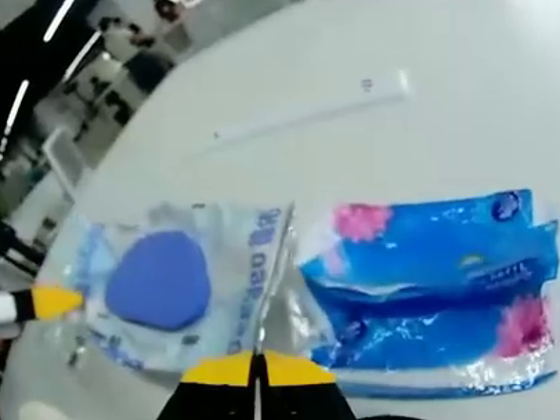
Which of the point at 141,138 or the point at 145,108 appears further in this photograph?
the point at 145,108

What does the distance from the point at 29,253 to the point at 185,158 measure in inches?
24.78

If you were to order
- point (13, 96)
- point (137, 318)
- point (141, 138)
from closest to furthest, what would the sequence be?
point (137, 318) → point (141, 138) → point (13, 96)

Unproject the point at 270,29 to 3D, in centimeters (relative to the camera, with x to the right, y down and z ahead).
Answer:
(-1.3, -42.0, 58.9)

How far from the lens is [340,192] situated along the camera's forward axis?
206 millimetres

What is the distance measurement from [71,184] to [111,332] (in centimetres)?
135.0

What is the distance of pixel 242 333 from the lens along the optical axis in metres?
0.139

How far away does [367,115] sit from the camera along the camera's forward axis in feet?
0.789

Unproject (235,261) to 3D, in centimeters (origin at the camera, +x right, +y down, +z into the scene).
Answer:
(-2.5, 3.0, 16.4)

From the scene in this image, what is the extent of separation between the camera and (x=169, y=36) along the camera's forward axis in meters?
2.123

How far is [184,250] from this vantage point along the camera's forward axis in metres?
0.190

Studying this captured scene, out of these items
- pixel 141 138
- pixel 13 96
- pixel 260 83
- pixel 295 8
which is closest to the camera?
pixel 260 83

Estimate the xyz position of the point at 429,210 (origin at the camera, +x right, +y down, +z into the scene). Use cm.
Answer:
(8.7, 0.0, 15.5)

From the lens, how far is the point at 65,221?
57.6 centimetres

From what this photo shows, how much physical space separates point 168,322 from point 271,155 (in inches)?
6.95

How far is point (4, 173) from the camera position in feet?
10.560

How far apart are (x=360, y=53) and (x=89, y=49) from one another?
4728mm

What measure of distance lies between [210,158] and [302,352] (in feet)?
0.850

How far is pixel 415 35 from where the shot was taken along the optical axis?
284mm

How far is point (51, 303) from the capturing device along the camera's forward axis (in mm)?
178

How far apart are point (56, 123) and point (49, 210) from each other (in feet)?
10.531

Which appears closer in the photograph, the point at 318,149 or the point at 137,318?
the point at 137,318
